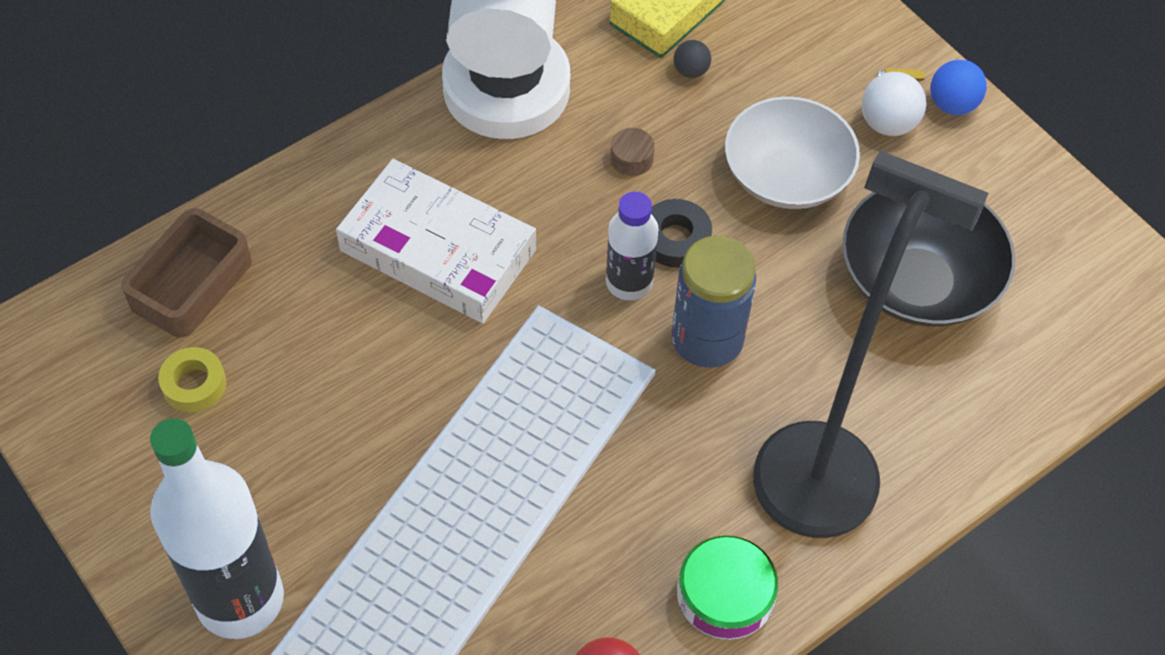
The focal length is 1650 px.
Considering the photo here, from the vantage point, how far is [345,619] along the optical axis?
1.401 meters

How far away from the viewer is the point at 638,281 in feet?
5.133

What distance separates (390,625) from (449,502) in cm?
12.4

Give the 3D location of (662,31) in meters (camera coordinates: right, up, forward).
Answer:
(0.083, 0.308, 1.715)

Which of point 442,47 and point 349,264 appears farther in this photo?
point 442,47

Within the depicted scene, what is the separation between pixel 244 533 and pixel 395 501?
0.214 m

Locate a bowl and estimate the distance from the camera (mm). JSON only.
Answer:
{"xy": [792, 152], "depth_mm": 1683}

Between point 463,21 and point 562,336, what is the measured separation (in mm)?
311

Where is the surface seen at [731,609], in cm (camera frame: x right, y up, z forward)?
(12.6, -23.8, 139.3)

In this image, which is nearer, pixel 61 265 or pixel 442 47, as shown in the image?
pixel 61 265

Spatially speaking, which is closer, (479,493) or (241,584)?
(241,584)

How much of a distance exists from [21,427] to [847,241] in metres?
0.790

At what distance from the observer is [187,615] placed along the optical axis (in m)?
1.418

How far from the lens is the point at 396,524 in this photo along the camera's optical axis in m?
1.447

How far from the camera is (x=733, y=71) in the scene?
5.714 ft

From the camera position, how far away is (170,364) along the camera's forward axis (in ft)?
5.001

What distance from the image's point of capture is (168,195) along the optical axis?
2507 millimetres

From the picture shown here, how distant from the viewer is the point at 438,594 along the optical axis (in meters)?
1.417
